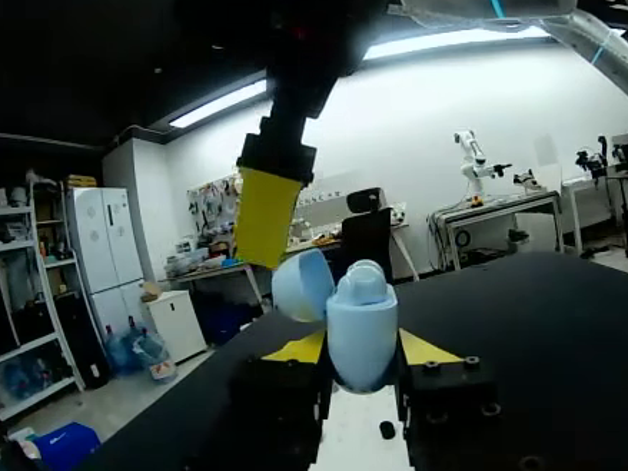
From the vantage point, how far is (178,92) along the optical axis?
10.545ft

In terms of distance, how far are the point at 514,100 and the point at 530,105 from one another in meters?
0.191

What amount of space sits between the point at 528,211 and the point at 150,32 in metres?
4.108

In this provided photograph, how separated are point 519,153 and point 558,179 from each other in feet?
1.854

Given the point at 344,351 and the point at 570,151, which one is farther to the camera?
the point at 570,151

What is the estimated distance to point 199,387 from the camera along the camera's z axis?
37.4 centimetres

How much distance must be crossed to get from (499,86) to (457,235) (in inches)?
68.14

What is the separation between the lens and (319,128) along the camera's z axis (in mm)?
3133

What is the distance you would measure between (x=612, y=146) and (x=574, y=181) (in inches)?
40.23

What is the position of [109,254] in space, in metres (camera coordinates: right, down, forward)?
(-2.269, 0.232, 2.761)

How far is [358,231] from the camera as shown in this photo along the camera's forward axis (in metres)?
2.046

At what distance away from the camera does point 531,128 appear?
2376 millimetres

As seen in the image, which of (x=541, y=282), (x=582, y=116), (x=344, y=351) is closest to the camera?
(x=344, y=351)

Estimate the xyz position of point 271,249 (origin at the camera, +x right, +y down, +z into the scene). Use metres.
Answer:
(-0.017, 0.006, 0.118)

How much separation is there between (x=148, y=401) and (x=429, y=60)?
4.114m

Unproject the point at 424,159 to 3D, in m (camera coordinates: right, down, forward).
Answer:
(1.080, -0.755, 2.788)

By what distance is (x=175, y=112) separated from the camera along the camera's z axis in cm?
322.8

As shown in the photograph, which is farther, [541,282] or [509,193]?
[509,193]

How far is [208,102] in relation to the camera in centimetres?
295.0

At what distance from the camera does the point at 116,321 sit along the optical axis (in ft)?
8.543

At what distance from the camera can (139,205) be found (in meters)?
3.213

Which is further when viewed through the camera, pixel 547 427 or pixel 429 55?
pixel 429 55

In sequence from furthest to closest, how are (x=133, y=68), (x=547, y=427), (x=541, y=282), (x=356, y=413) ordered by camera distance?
(x=133, y=68)
(x=541, y=282)
(x=356, y=413)
(x=547, y=427)
